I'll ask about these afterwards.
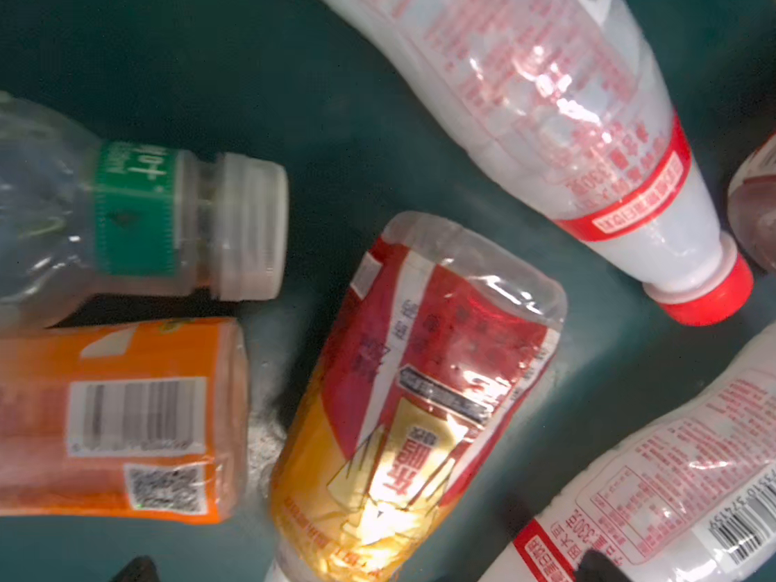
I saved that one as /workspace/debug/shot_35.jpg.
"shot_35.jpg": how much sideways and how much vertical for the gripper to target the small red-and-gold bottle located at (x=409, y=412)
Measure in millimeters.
13mm to the right and 9mm up
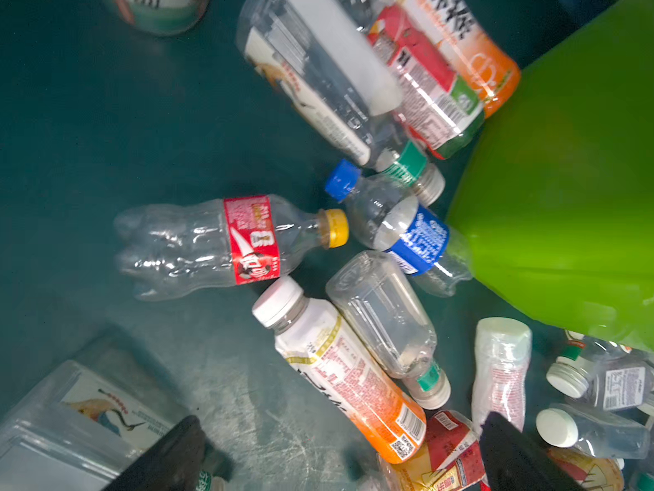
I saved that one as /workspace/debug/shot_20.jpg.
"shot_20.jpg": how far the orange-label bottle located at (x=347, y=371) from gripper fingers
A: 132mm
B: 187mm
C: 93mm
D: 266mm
A
